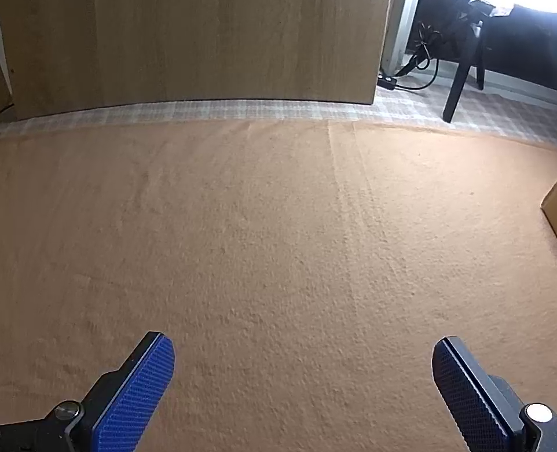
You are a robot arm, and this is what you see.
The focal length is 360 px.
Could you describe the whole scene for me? A wide, slightly wrinkled tan covering fills most of the view, with a pale checked surface showing behind it and a brown board standing across the back. A black leg and some cables are near a bright light at the top right. Two dark gripper fingers with ridged blue pads reach in from the bottom corners.
farther from camera: the surface at (74, 209) than the surface at (534, 374)? yep
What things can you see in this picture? There's a tan cloth-like covering, a brown board, a pale checked surface, a black stand leg with cables, the edge of a brown object at the right, and two dark gripper fingers with blue pads.
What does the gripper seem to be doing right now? It is open and empty over a bare tan surface, so no particular task is clear yet.
